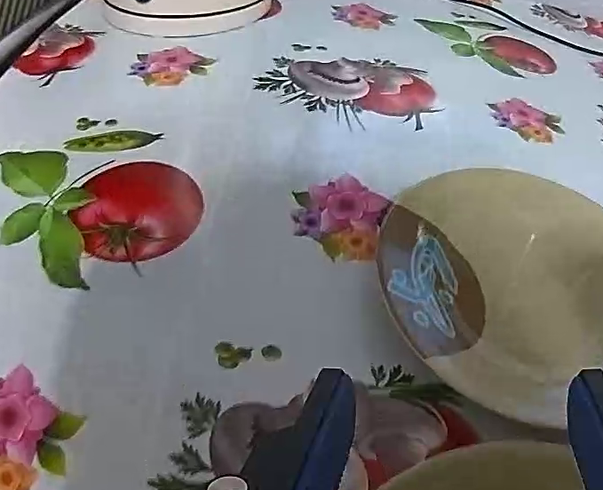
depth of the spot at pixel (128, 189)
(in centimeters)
26 cm

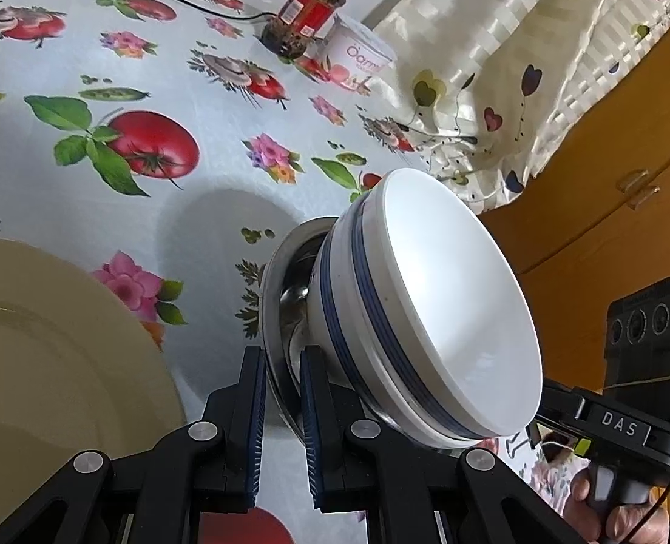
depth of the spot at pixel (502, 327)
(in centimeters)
16 cm

